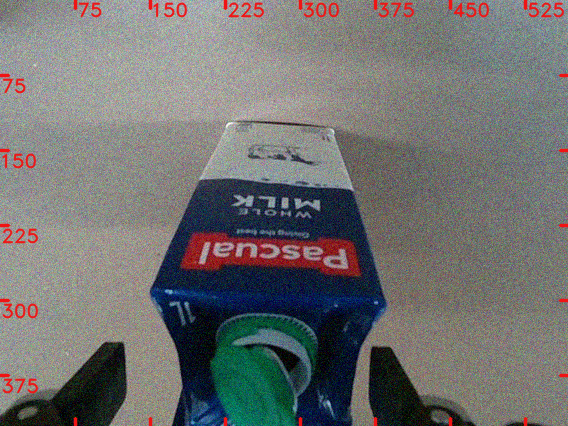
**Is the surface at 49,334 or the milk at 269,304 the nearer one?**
milk at 269,304

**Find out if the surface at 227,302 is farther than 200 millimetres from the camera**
No

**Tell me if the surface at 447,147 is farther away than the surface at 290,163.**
Yes

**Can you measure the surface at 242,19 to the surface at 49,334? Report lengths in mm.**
329

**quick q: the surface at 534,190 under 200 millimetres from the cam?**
No

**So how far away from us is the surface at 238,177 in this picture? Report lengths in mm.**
194

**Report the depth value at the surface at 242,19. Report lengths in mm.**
261

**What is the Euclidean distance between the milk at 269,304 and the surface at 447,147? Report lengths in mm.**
229

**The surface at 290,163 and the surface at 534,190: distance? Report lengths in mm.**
208

